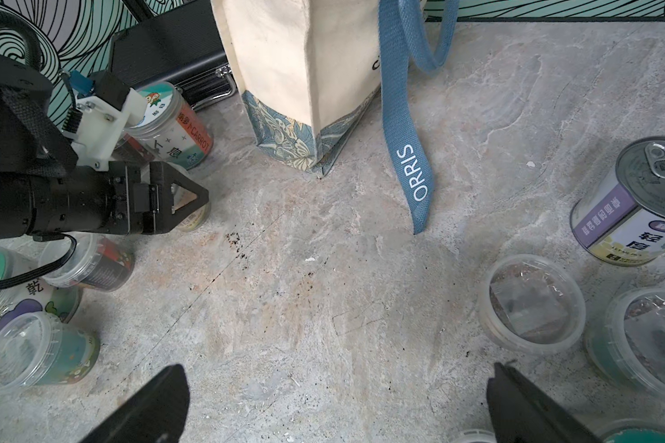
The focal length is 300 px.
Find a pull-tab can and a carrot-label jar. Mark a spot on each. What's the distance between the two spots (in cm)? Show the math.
Pull-tab can: at (662, 195), depth ≈ 22.9 cm
Carrot-label jar: at (170, 125), depth ≈ 40.7 cm
Difference across the image ≈ 48.5 cm
Depth difference = 40.7 − 22.9 = 17.8 cm
Distance = √(difference across the image² + depth difference²) = √(48.5² + 17.8²) = 51.7 cm
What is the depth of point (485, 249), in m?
0.316
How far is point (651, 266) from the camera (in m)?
0.280
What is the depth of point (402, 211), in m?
0.353
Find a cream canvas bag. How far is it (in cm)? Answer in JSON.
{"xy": [308, 42], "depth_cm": 24.7}
